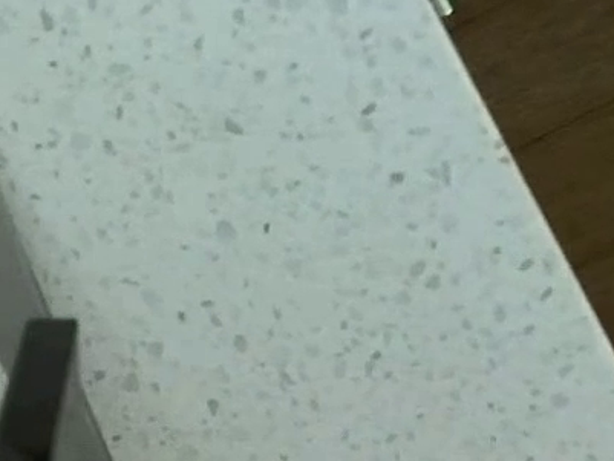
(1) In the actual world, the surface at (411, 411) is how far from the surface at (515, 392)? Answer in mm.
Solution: Around 22 millimeters.
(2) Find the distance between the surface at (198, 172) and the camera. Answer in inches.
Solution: Approximately 9.4 inches.
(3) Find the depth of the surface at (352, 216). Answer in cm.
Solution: It's about 23.9 centimeters away.
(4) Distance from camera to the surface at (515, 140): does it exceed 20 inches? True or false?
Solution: True
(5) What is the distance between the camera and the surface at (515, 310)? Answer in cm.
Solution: I'd estimate 24.4 centimeters.
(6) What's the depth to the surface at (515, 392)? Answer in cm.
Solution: The surface at (515, 392) sits about 24.9 centimeters away.
